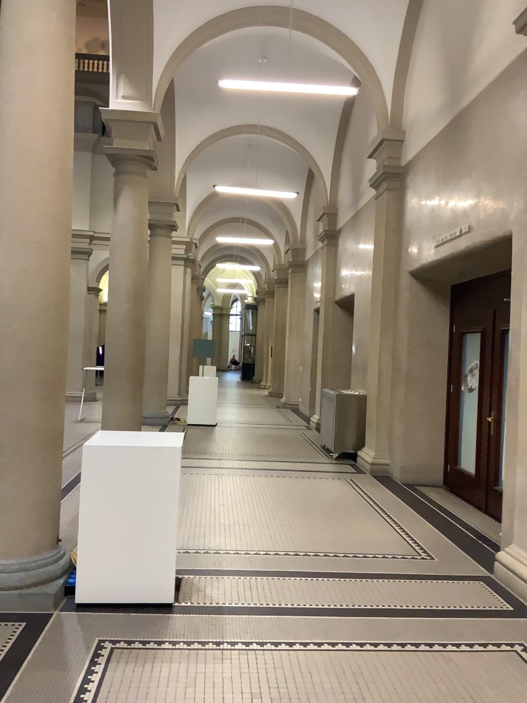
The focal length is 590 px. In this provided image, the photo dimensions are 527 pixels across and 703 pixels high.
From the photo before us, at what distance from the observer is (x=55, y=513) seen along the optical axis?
384 centimetres

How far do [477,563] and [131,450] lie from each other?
291 centimetres

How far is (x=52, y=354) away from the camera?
3756mm

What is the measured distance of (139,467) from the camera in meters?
3.65

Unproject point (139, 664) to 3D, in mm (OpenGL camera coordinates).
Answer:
(-621, -1627, -2971)

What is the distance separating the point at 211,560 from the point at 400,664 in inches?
67.6

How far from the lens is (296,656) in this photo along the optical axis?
3121mm

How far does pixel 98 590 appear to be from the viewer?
3.58 m

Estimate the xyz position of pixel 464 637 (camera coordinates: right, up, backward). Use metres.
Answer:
(1.17, -1.70, -3.39)

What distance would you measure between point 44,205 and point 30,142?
15.4 inches

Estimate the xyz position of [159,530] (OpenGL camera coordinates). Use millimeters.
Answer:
(-638, -1150, -3617)

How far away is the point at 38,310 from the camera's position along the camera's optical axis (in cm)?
368

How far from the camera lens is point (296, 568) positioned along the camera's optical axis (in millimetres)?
4312

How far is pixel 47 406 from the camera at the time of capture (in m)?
3.75

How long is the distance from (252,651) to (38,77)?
11.9ft

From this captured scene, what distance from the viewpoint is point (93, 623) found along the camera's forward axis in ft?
11.0
